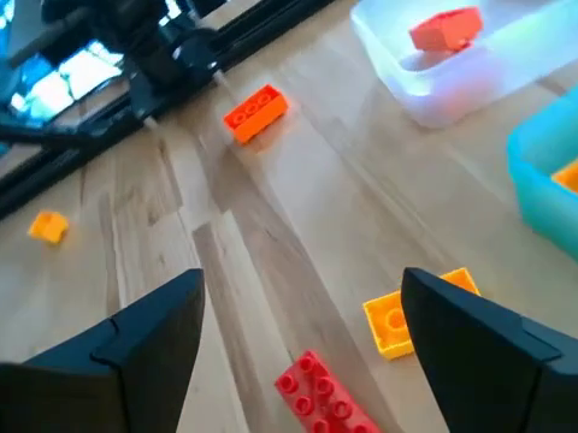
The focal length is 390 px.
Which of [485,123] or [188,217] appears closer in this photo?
[485,123]

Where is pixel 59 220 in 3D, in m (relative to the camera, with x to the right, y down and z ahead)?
(-0.270, 0.005, 0.444)

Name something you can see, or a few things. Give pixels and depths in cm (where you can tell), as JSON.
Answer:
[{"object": "yellow-orange block", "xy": [401, 318]}, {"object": "red block", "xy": [323, 391], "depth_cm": 22.5}, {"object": "clear bin", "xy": [455, 89]}]

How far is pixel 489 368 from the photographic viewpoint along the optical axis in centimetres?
7.2

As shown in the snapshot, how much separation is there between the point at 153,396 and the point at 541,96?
35.0 centimetres

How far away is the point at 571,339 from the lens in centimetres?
6.9

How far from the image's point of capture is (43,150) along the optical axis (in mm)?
532

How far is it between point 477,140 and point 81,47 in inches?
30.71

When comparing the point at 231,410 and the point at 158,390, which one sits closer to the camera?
the point at 158,390

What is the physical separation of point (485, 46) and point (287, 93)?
0.686 feet

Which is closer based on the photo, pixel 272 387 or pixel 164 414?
pixel 164 414

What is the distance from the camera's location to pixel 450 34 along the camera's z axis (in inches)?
13.13

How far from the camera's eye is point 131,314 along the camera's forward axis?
0.075 meters

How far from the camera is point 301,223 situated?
0.329m

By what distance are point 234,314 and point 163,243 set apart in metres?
0.120

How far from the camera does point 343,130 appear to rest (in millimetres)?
371

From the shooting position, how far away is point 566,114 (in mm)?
235

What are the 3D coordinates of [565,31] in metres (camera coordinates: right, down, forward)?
(0.201, -0.135, 0.294)
